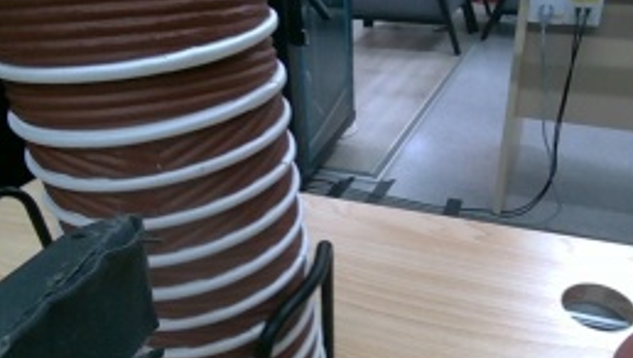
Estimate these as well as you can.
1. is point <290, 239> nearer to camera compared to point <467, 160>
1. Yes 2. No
1
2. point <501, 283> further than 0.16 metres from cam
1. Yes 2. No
1
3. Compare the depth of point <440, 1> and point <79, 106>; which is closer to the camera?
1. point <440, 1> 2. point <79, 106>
2
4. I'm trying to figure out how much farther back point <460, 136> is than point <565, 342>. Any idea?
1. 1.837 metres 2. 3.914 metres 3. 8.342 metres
1
